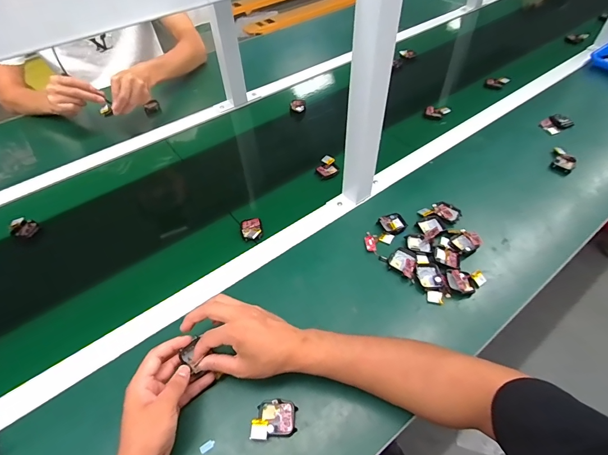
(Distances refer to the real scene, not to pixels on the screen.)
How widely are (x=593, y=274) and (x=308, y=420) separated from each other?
1271 millimetres

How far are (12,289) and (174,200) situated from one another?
57.0cm

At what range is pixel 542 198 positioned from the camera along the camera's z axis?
0.626 metres

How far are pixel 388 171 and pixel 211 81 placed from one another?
3.948 feet

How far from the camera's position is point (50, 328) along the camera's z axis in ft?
1.746

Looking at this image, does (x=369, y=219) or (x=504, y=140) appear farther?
(x=504, y=140)

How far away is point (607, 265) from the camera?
122.5cm

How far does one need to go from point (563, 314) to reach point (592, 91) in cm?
75.5

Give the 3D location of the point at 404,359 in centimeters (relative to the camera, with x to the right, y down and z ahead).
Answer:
(11.4, 15.0, 39.4)

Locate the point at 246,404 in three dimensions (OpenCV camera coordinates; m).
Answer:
(-0.071, 0.219, 0.431)

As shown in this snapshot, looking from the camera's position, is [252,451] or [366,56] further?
[366,56]

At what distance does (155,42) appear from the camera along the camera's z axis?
3.286 ft

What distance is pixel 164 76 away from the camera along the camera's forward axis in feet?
2.806

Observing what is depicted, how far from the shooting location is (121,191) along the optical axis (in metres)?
1.140

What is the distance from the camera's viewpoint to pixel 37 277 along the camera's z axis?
1.132 m

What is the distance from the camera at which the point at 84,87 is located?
733 mm

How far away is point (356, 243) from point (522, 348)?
3.476 feet

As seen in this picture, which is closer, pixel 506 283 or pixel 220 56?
pixel 506 283

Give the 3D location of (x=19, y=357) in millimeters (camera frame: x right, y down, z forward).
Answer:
(-408, 187, 500)

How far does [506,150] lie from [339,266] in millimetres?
425

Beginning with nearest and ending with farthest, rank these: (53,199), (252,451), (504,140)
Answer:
(252,451), (504,140), (53,199)

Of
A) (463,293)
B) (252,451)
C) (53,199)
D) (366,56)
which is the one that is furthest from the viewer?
(53,199)

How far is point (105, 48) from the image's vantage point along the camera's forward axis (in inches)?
36.53
